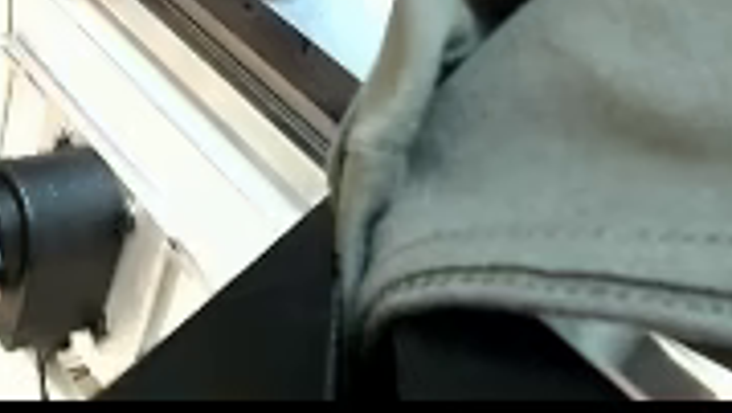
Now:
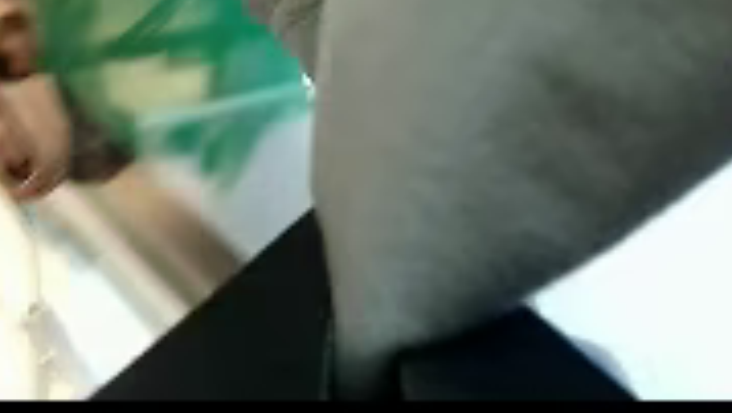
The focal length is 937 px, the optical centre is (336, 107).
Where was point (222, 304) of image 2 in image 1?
on the gripper
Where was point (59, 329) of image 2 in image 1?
[22, 59]
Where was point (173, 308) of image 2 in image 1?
[158, 32]
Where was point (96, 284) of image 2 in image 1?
[73, 14]
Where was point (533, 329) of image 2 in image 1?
on the gripper
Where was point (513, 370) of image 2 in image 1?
on the gripper
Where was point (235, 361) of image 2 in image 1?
on the gripper
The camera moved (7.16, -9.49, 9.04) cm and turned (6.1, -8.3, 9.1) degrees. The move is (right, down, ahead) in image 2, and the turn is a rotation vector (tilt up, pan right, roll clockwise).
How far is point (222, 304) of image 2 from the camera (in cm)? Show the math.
Same point in image 1: it moves with the camera, so can't triangulate
Estimated depth ≈ 12.0 cm
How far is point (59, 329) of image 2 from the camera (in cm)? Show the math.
Same point in image 1: (22, 59)
Lens distortion: small
With the camera's turn undone = (22, 59) rotated by (-6.1, 8.3, -9.1) degrees = (170, 197)
Disparity in y = 197 - 329 = -132 px
Pixels from centre = 197 - 107 = 90 px
Depth = (focal length × move down - pixels from centre × move ahead) / disparity = (937 × (-9.49) - 90 × 9.04) / (-132) = (-8892.13 - 813.6) / (-132) = -9705.73 / (-132) = 73.5 cm
